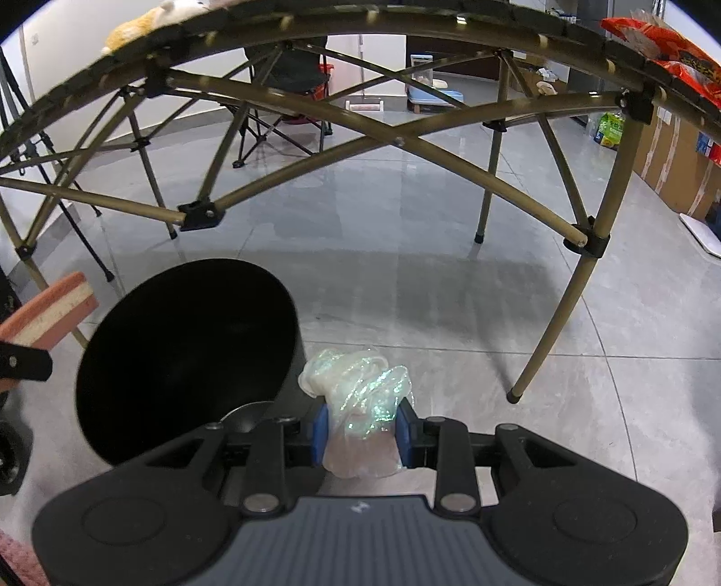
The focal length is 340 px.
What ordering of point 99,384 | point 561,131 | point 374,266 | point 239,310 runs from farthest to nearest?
point 561,131 → point 374,266 → point 239,310 → point 99,384

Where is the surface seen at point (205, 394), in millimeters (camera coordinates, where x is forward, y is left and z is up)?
(434, 222, -97)

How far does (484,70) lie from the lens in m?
2.890

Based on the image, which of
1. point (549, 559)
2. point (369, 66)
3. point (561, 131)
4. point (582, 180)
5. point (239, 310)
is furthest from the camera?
point (561, 131)

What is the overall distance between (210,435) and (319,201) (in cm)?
92.1

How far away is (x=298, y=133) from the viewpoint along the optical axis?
1.341 metres

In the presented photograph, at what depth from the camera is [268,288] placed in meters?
0.303

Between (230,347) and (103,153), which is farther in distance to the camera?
(103,153)

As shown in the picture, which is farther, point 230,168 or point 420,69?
point 230,168

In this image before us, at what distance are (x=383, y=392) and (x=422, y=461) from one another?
44 millimetres

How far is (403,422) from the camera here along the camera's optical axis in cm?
11.6

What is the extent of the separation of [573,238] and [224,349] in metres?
0.418

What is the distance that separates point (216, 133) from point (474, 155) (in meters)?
1.357

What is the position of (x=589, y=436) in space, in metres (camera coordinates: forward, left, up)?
(0.453, -0.386, -0.186)

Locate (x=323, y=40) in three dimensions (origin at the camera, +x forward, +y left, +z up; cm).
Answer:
(96.8, 15.5, 114.1)

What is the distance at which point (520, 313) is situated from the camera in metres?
0.630

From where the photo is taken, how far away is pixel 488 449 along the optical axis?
0.086 m

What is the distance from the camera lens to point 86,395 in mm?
223

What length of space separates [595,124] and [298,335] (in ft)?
8.415

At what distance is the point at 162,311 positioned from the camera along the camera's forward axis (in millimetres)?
322

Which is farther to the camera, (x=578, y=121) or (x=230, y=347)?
(x=578, y=121)

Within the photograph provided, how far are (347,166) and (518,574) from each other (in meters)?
1.193

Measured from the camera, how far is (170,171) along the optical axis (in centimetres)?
119.6
